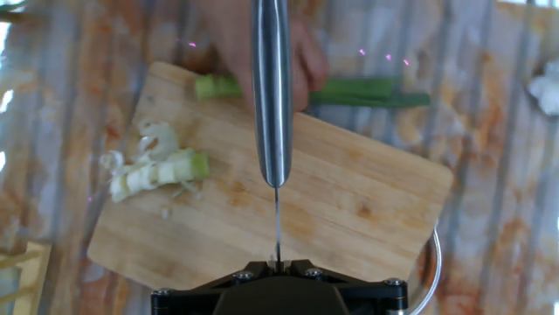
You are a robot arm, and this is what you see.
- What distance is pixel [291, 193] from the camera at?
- about 41.4 centimeters
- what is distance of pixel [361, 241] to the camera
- about 40.8 centimeters
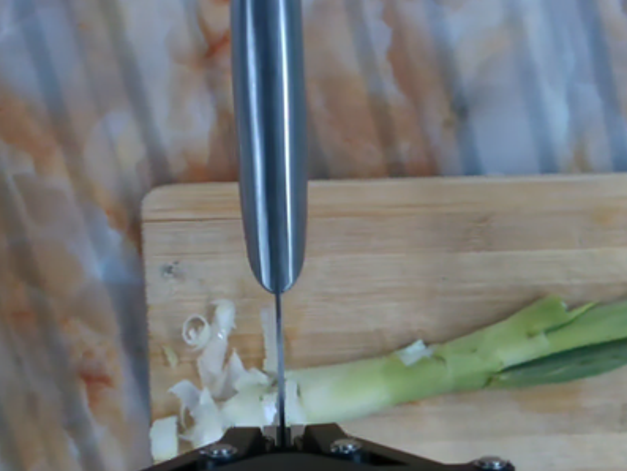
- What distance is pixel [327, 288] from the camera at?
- about 37.0 centimeters
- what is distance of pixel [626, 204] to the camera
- about 38.4 centimeters
